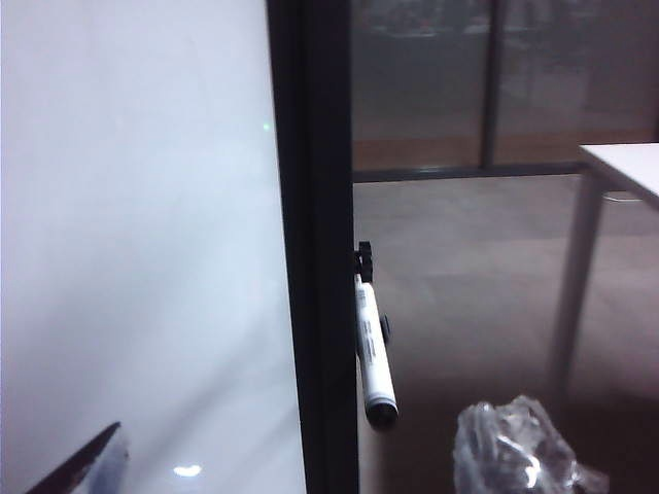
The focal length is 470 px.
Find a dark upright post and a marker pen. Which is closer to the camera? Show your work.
Dark upright post: at (317, 206), depth ~ 23.4 cm
Marker pen: at (373, 355), depth ~ 25.7 cm
Depths: 23.4 < 25.7
Closer to the camera: dark upright post
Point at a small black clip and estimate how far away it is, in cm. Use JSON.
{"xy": [362, 260], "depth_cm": 25.6}
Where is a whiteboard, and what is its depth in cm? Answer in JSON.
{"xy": [135, 206], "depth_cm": 24.4}
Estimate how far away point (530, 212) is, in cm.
251.4
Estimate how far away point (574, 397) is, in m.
1.357
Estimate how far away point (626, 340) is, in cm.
156.1
